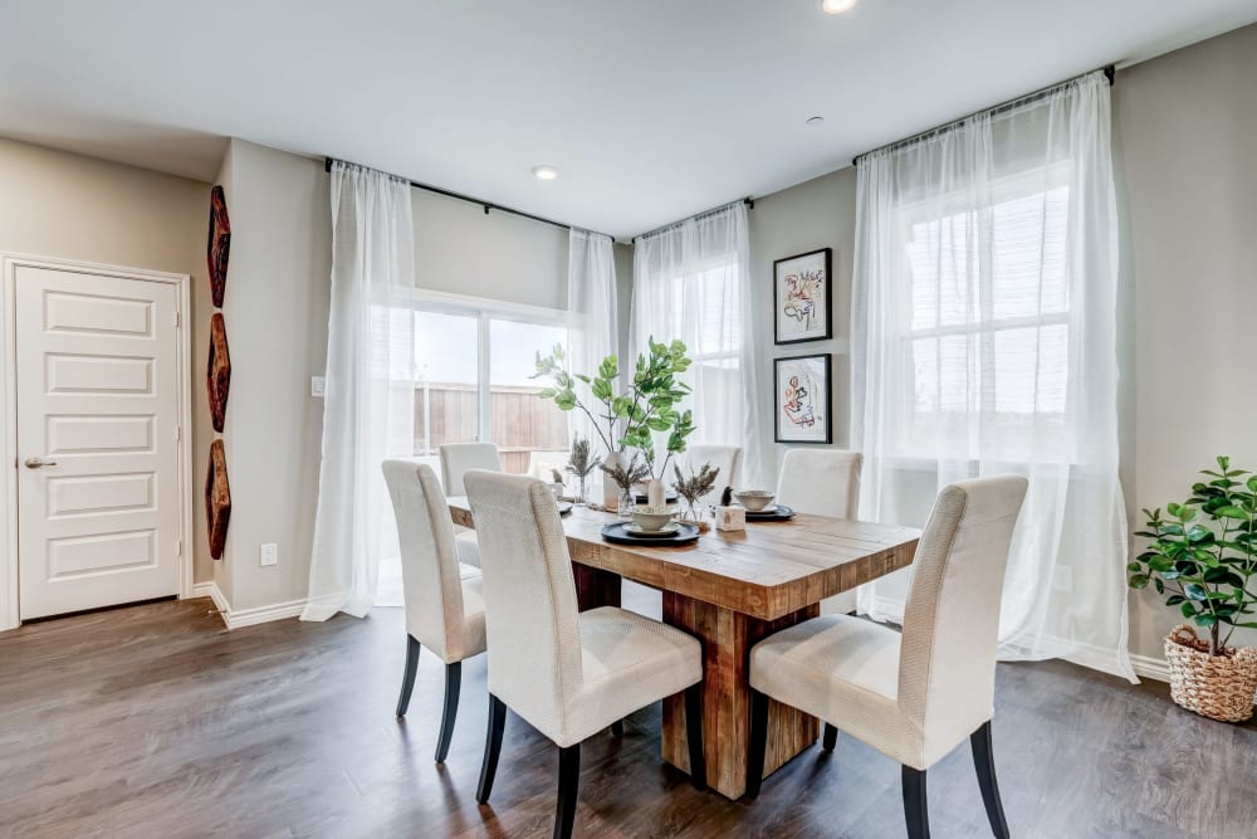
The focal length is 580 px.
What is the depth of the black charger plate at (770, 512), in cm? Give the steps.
Endpoints: (745, 513), (794, 513)
Real span ≈ 18.9 cm
Span in the image = 794 − 745 = 49 px
Depth = focal length × real span ÷ span in the image = 580 × 18.9 ÷ 49 = 223.7 cm
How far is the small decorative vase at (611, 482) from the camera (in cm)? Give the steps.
Endpoints: (612, 452), (613, 510)
Real span ≈ 25.0 cm
Span in the image = √((613 − 612)² + (510 − 452)²) = 58 px
Depth = focal length × real span ÷ span in the image = 580 × 25.0 ÷ 58 = 250.0 cm
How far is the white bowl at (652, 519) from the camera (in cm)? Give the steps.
Endpoints: (631, 516), (674, 516)
Real span ≈ 13.7 cm
Span in the image = 674 − 631 = 43 px
Depth = focal length × real span ÷ span in the image = 580 × 13.7 ÷ 43 = 184.8 cm
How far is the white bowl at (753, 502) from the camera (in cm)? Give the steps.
Endpoints: (734, 498), (774, 498)
Real span ≈ 15.4 cm
Span in the image = 774 − 734 = 40 px
Depth = focal length × real span ÷ span in the image = 580 × 15.4 ÷ 40 = 223.3 cm
